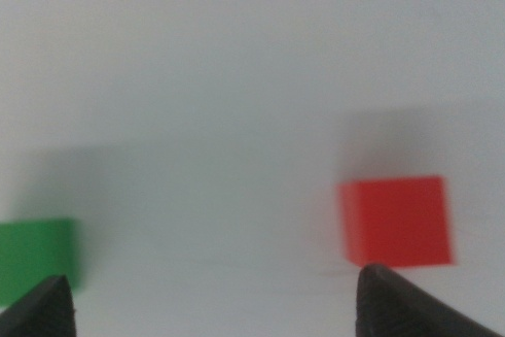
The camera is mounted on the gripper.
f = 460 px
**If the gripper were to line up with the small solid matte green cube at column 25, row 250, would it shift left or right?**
left

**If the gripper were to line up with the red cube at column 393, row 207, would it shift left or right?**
right

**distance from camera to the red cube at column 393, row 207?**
24.1 cm

